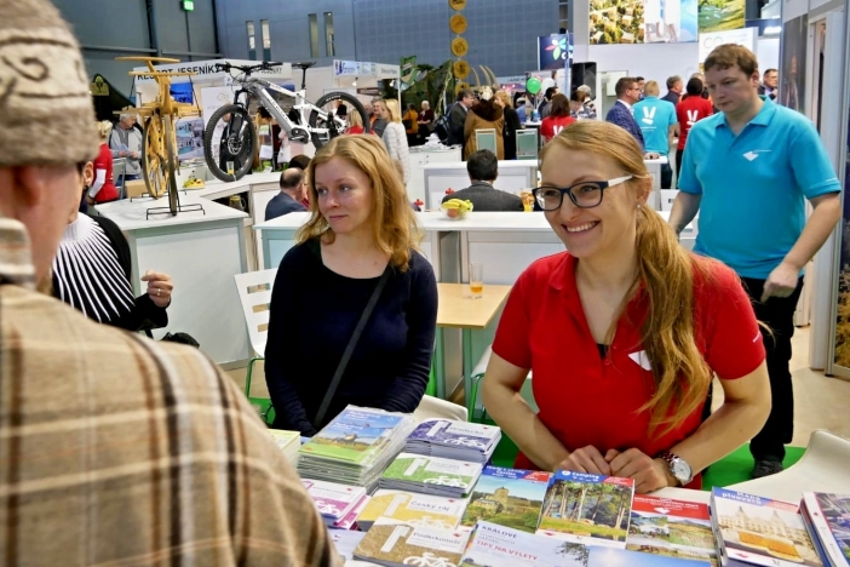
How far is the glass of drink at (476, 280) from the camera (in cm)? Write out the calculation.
Edges: (476, 263), (475, 298)
Real size ≈ 17.4 cm
Apparent size = √((476 − 475)² + (298 − 263)²) = 35 px
Focal length ≈ 740 px
Distance from the camera = focal length × real size ÷ apparent size = 740 × 17.4 ÷ 35 = 367.9 cm
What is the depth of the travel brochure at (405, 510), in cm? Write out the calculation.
Edges: (361, 511), (465, 507)
Real size ≈ 18.8 cm
Apparent size = √((465 − 361)² + (511 − 507)²) = 104 px
Distance from the camera = focal length × real size ÷ apparent size = 740 × 18.8 ÷ 104 = 133.8 cm
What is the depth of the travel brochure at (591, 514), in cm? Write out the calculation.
Edges: (543, 500), (630, 514)
Real size ≈ 15.6 cm
Apparent size = √((630 − 543)² + (514 − 500)²) = 88 px
Distance from the camera = focal length × real size ÷ apparent size = 740 × 15.6 ÷ 88 = 131.2 cm
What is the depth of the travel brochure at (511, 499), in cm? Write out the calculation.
Edges: (469, 497), (542, 505)
Real size ≈ 13.6 cm
Apparent size = √((542 − 469)² + (505 − 497)²) = 73 px
Distance from the camera = focal length × real size ÷ apparent size = 740 × 13.6 ÷ 73 = 137.9 cm
